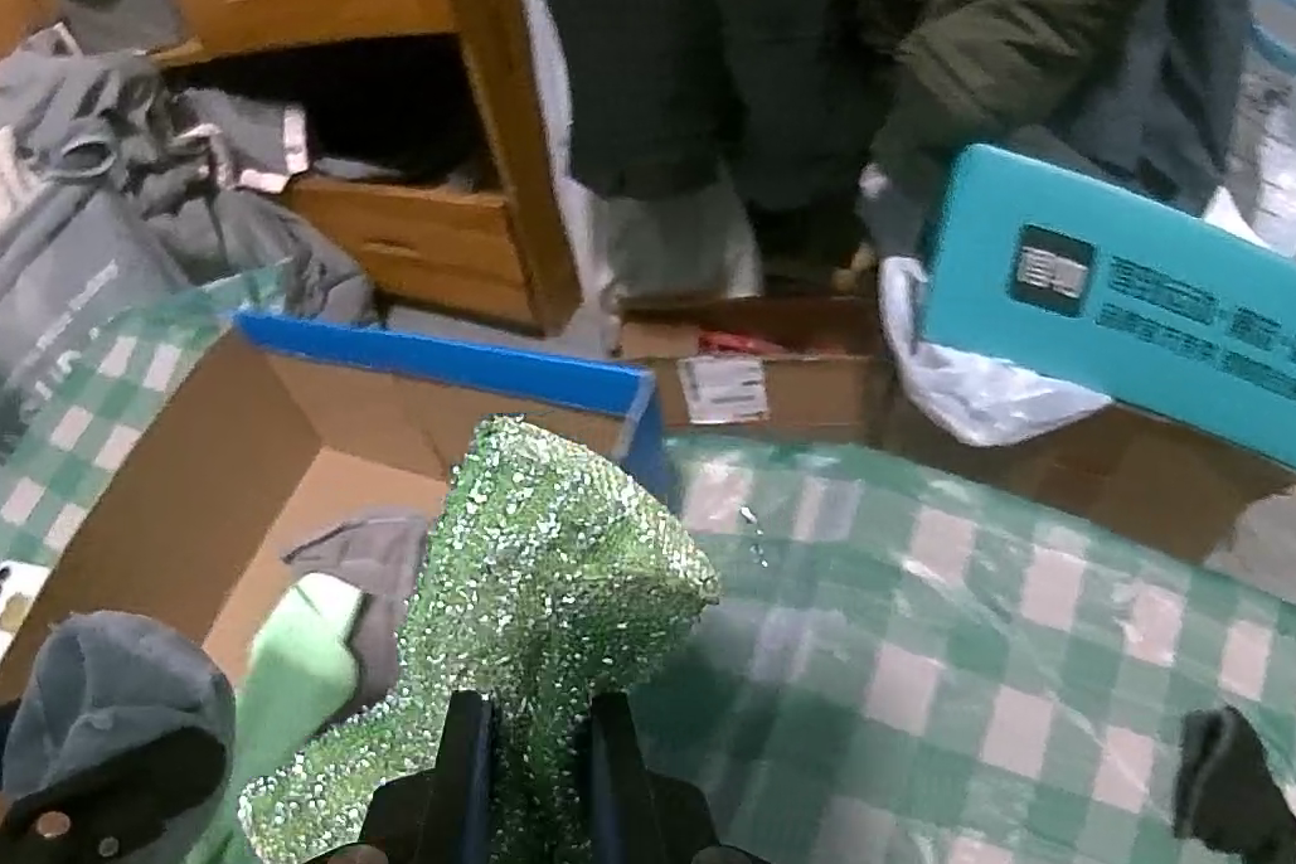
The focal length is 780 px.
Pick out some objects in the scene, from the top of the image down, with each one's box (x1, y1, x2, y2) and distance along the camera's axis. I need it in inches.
- white plastic bag: [879, 257, 1111, 447]; 17.2 in
- cardboard box: [618, 296, 894, 442]; 26.5 in

